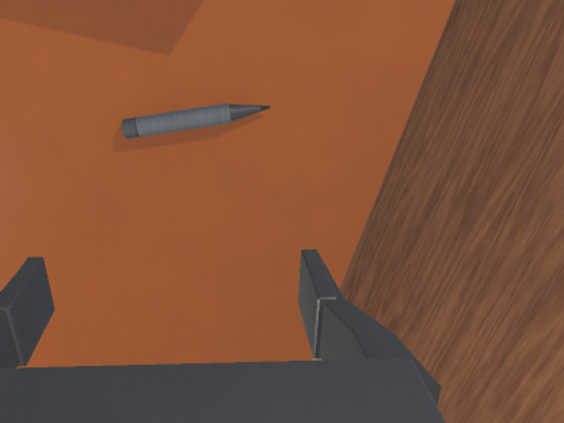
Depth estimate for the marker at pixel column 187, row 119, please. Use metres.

Around 0.313 meters

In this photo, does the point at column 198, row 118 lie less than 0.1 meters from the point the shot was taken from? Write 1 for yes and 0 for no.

0

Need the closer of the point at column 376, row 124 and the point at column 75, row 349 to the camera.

The point at column 376, row 124

